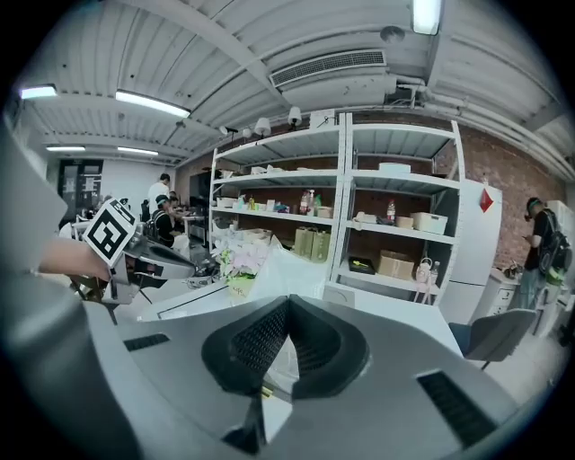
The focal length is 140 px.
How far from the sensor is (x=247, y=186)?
218.4 centimetres

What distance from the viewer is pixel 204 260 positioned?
6.776 feet

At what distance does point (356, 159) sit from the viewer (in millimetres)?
1412

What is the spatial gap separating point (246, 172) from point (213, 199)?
76.8cm

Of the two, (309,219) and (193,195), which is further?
(193,195)

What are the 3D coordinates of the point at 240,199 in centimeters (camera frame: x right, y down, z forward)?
(-63.6, -40.4, 173.5)

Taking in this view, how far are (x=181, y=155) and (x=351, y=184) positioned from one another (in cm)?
525.3

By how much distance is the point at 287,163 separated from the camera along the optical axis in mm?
1953

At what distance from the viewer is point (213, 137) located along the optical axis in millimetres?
2812

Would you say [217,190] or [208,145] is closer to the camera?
[217,190]

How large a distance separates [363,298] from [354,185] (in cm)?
125.5

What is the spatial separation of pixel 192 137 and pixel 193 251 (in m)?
3.07

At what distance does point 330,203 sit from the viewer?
171.1 cm

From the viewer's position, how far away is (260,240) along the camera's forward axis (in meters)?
1.60

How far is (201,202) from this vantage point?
261.2 centimetres

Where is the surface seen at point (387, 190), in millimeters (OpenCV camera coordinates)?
(1145, -452, 1330)

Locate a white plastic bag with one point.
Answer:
(286, 267)
